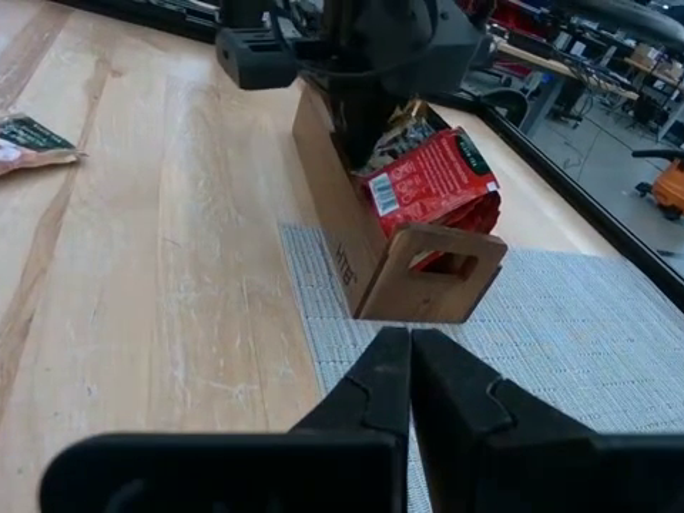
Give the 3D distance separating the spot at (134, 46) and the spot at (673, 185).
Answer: Roughly 4.083 m.
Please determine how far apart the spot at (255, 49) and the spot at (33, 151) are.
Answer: Roughly 0.145 m.
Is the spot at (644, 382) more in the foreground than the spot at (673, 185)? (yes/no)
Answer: Yes.
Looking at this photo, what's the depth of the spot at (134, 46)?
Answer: Roughly 0.476 m.
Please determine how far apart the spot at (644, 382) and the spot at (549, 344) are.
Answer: Roughly 0.073 m.
